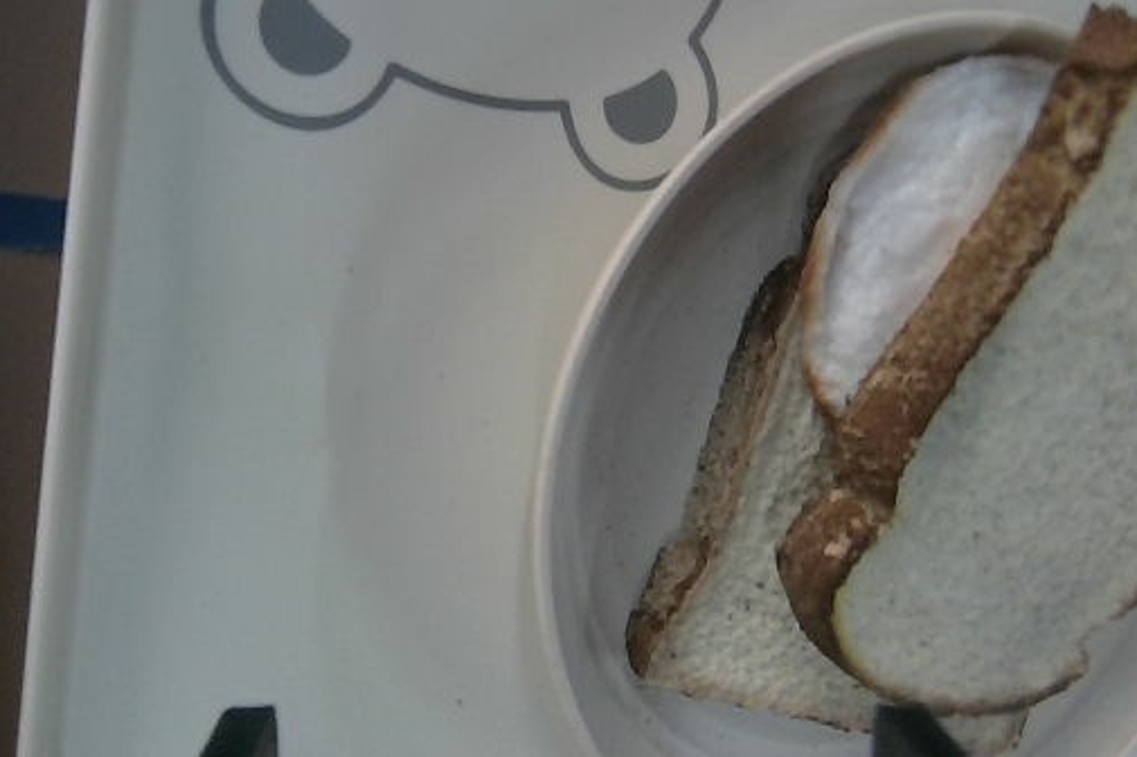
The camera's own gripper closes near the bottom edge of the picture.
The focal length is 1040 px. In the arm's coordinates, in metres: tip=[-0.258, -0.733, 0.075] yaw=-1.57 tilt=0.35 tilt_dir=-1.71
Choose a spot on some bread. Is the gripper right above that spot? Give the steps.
Bread: pixel (1012, 490)
Where the gripper would land: (439, 590)
Gap right in the picture: about 0.109 m
Gap up in the picture: about 0.021 m
Picture right, in the arm's axes = (cos(yaw), sin(yaw)) = (cos(-1.57), sin(-1.57)) = (0.001, -1.000)
Picture up, in the arm's axes = (-sin(yaw), cos(yaw)) = (1.000, 0.001)
Move = gap right * picture right + gap up * picture up = 0.109 * (0.001, -1.000) + 0.021 * (1.000, 0.001) = (0.021, -0.109) m
Target = tip + move = (-0.258, -0.733) + (0.021, -0.109) = (-0.237, -0.842) m
Distance to move = sqrt(0.021^2 + (-0.109)^2) = 0.111 m
Lined up (within 0.02 m)? 0.111 >= 0.02, so no
